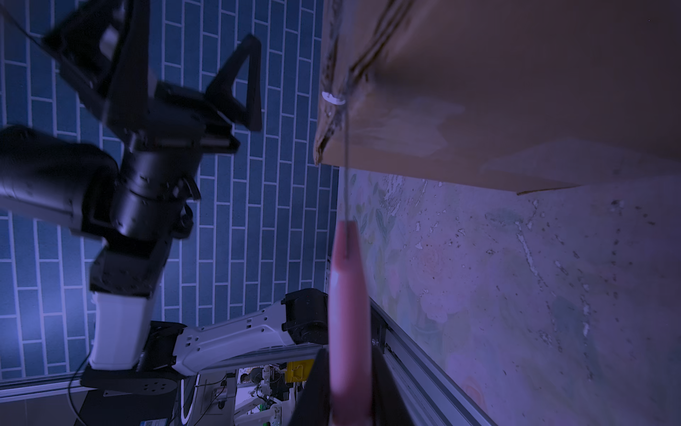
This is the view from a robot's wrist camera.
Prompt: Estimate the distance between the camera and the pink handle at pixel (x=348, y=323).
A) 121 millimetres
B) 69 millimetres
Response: B

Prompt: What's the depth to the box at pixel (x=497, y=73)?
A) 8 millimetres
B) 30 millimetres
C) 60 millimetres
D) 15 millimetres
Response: C

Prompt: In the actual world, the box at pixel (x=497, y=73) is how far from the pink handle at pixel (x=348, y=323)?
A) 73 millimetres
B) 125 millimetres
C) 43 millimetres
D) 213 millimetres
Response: A

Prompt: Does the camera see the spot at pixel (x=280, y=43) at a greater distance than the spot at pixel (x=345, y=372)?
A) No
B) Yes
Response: B

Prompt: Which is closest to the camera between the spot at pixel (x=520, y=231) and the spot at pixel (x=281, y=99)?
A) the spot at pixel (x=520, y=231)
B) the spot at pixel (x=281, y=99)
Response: A

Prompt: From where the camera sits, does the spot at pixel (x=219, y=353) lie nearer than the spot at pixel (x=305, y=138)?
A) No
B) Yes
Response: B

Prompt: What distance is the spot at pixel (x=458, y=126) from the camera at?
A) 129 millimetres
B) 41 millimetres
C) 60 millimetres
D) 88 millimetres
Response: D

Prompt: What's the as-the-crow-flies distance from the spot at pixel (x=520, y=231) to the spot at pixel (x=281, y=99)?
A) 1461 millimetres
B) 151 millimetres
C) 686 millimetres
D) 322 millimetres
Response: C

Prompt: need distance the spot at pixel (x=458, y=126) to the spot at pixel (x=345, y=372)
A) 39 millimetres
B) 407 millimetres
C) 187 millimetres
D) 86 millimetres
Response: D

